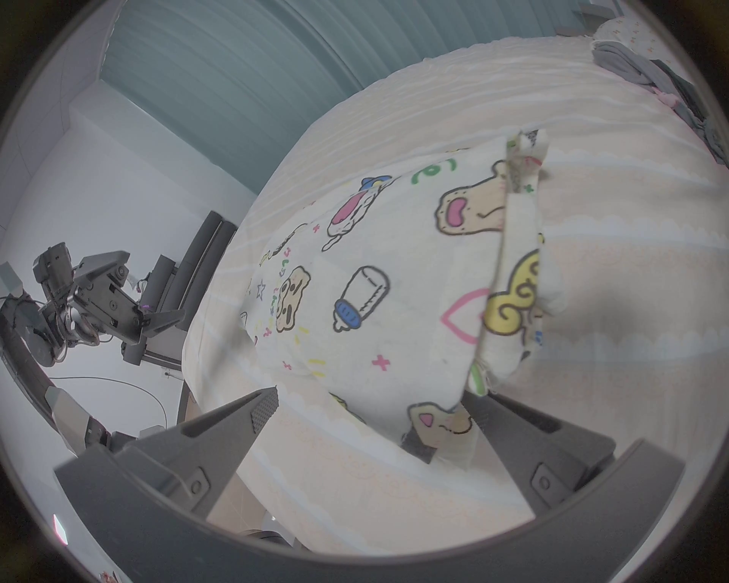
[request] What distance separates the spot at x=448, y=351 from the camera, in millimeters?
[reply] about 64 mm
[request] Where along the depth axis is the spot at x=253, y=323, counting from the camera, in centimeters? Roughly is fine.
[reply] about 19 cm
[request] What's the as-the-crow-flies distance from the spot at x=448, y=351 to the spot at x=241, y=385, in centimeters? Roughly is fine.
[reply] about 26 cm
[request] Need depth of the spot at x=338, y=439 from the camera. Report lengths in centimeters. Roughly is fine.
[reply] about 12 cm
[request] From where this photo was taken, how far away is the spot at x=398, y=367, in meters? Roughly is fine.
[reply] about 0.07 m
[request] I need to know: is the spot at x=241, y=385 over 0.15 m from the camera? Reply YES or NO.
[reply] YES
